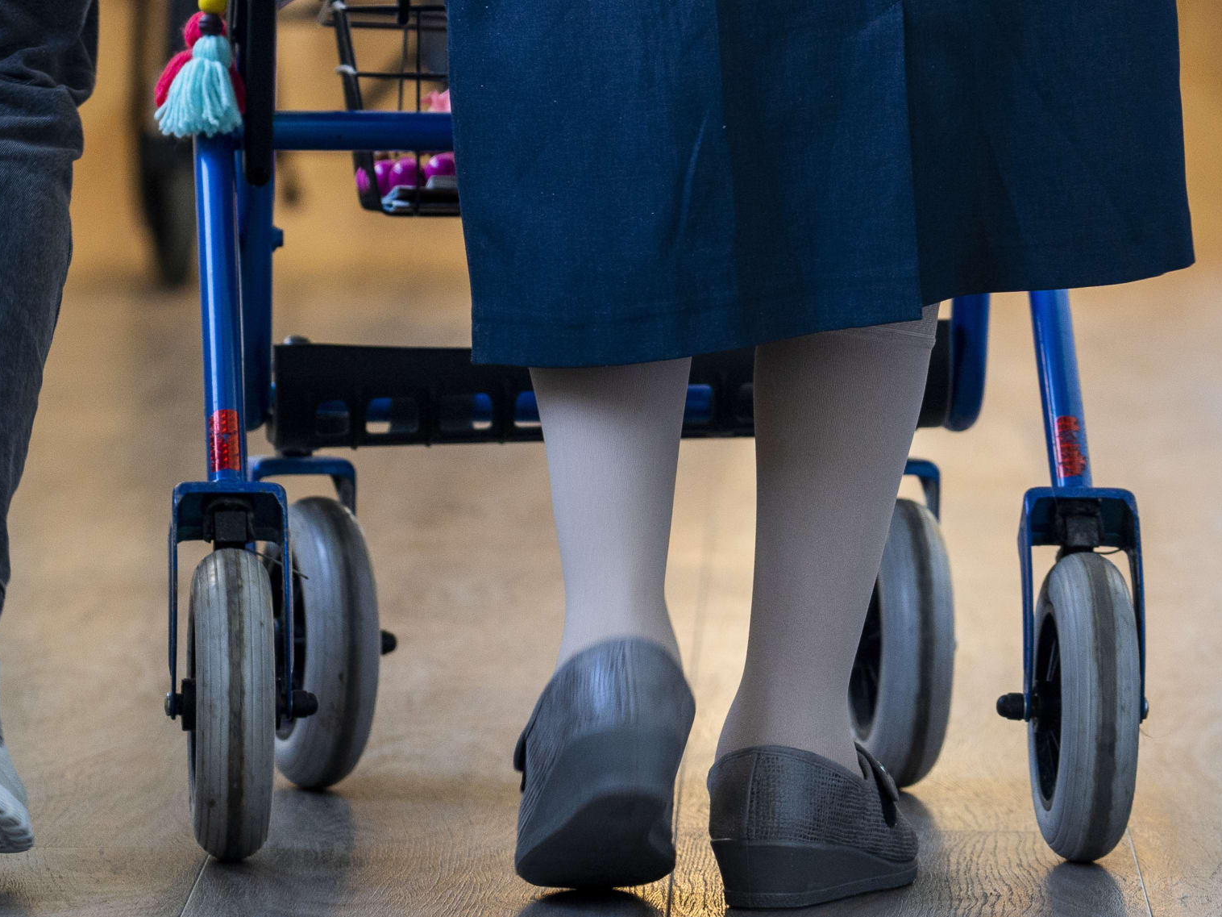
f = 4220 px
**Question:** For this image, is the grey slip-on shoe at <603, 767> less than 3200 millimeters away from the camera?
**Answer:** Yes

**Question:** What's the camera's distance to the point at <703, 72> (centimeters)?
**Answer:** 247.8 centimeters

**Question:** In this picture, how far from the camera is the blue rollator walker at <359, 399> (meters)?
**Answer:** 2.944 meters

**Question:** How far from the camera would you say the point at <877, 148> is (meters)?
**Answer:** 2.494 meters

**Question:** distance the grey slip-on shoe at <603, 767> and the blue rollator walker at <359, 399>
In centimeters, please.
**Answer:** 48.9 centimeters

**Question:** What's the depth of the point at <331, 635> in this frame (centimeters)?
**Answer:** 289.0 centimeters

